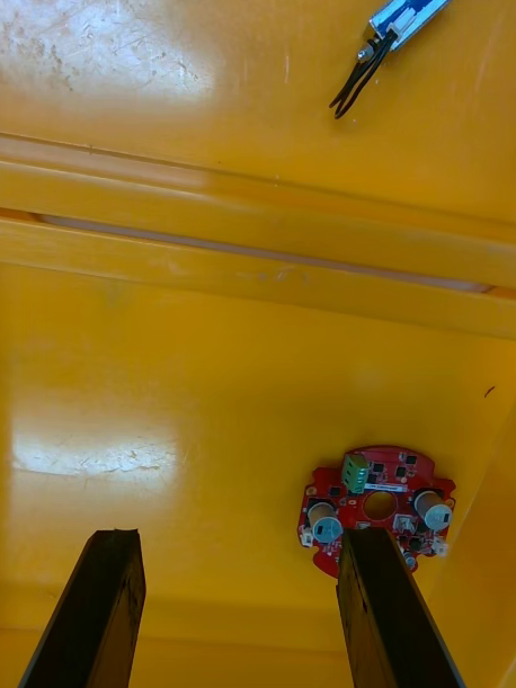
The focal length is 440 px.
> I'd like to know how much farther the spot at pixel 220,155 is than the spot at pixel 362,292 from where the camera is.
4cm
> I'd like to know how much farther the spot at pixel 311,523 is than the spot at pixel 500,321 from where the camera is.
9cm
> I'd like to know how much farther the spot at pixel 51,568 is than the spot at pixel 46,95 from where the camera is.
10cm
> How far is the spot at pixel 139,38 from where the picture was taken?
17cm
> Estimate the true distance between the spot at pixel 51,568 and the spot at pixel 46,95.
27cm
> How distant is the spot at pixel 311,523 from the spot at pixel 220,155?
19cm
